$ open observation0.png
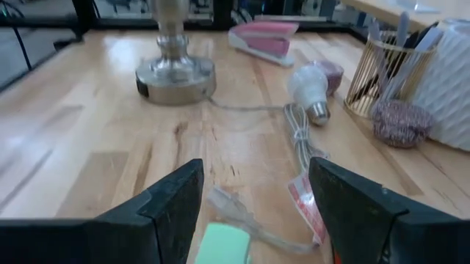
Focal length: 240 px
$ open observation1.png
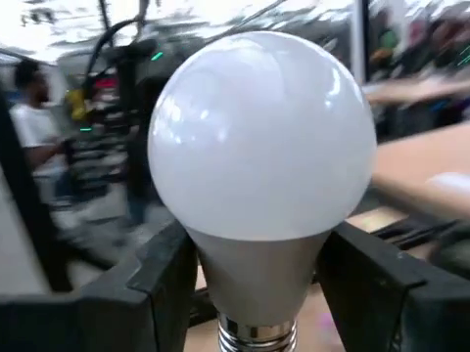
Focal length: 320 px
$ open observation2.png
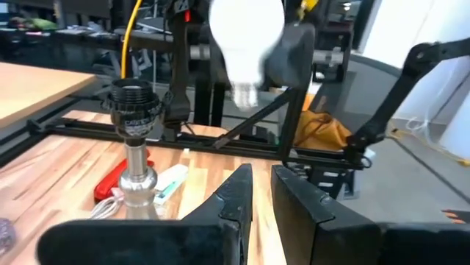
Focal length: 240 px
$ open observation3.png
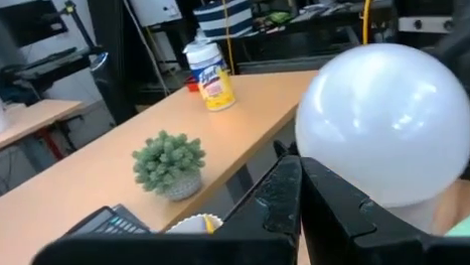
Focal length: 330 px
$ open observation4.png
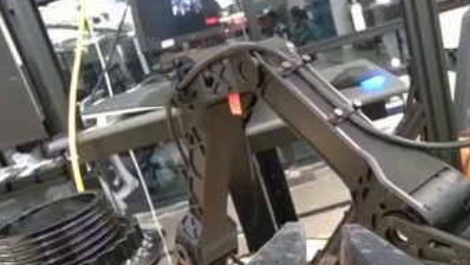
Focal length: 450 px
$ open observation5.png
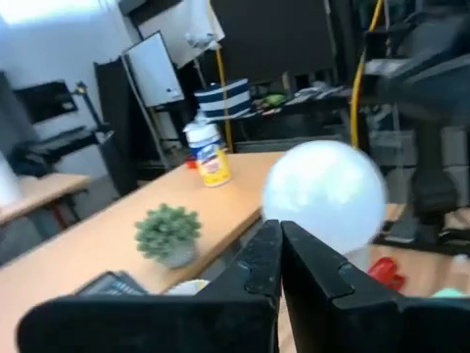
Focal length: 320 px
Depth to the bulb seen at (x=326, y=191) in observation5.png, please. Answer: 0.128 meters
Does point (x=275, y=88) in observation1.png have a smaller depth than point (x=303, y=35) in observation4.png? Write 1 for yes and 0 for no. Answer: 1
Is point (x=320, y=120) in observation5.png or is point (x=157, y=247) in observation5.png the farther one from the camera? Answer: point (x=320, y=120) in observation5.png
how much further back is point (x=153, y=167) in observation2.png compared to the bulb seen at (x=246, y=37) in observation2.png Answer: 0.486 meters
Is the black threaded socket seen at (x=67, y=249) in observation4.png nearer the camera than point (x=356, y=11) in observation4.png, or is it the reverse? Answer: the black threaded socket seen at (x=67, y=249) in observation4.png
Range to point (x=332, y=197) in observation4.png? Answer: 2.719 meters
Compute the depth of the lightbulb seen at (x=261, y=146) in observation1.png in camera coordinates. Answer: 0.069 meters
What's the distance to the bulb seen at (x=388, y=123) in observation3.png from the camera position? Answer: 0.102 meters
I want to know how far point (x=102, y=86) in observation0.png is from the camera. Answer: 0.391 meters
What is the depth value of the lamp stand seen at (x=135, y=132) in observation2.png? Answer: 0.215 meters
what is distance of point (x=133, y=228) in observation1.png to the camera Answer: 2.297 meters
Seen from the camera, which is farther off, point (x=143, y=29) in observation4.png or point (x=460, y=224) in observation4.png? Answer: point (x=143, y=29) in observation4.png
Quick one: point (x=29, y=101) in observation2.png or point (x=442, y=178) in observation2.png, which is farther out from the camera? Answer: point (x=442, y=178) in observation2.png
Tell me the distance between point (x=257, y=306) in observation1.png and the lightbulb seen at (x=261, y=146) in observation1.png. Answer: 0.048 meters
